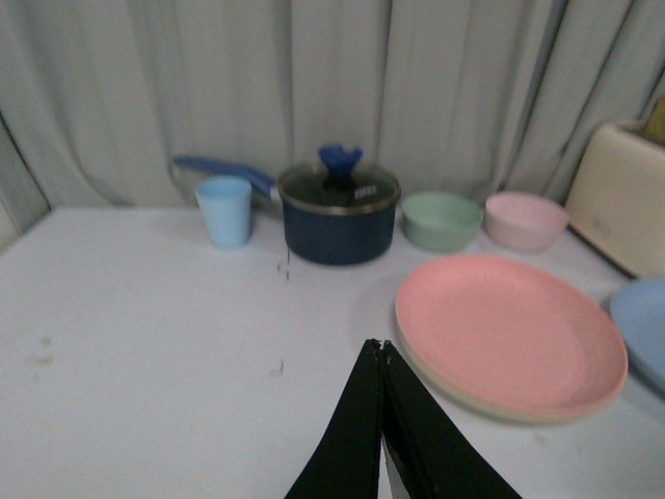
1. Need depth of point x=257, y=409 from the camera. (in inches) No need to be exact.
15 in
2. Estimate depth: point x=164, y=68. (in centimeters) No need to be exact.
55 cm
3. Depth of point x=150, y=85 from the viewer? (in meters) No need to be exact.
0.55 m
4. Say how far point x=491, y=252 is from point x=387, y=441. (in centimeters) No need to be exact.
58 cm
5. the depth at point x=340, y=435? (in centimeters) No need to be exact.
7 cm
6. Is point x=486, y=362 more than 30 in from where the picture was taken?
no
